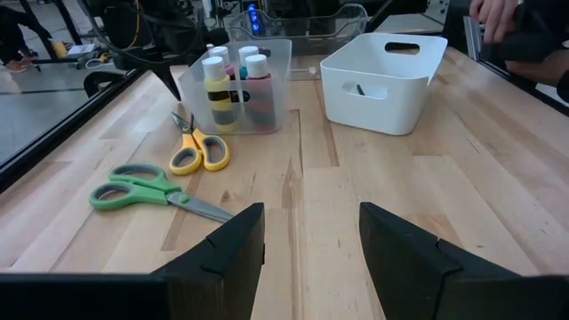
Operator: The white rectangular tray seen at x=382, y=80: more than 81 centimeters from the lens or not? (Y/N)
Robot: N
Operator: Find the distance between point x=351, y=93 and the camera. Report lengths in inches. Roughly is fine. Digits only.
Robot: 15
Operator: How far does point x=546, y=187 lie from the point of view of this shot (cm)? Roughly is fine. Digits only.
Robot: 28
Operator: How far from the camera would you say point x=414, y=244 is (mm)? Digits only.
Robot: 72
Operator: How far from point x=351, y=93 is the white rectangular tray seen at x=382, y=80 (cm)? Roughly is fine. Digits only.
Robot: 4
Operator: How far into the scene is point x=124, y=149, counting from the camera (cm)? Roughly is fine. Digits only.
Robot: 40
